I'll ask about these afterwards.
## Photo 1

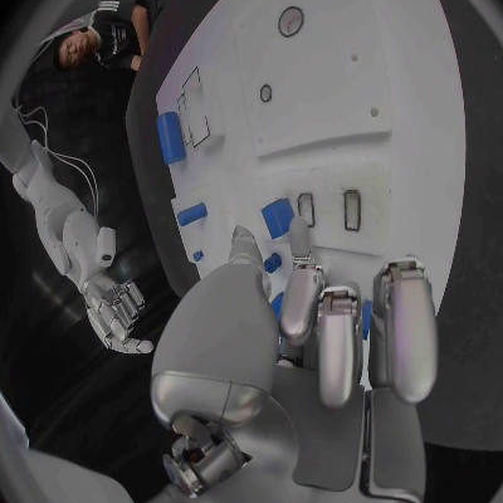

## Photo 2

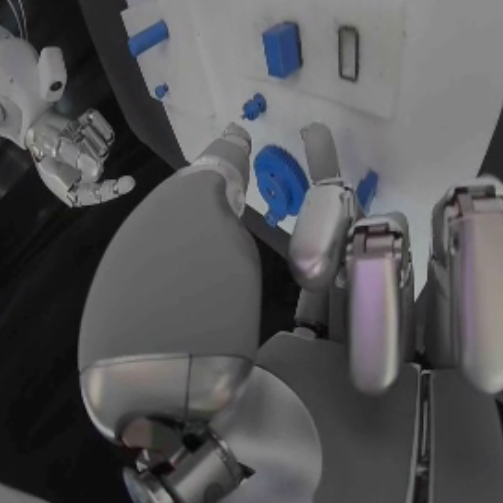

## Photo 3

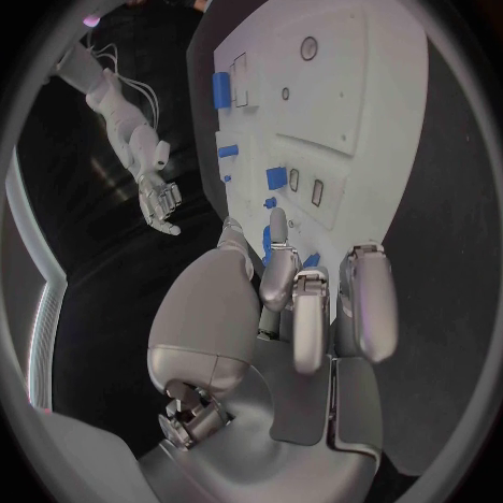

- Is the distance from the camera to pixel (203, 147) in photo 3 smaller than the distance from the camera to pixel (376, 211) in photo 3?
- Nope
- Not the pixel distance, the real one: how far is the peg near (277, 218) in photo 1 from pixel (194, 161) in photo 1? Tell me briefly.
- My estimate is 167 mm.
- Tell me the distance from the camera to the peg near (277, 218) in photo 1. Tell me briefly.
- Maybe 126 mm.
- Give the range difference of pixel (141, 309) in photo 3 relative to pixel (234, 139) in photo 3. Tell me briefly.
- Roughly 505 mm farther from the camera.
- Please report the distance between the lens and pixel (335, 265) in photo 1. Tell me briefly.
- 136 mm or so.
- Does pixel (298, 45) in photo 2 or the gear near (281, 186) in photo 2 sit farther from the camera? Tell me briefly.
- It would be the gear near (281, 186) in photo 2.
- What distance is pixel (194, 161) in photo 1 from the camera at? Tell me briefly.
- Close to 230 mm.
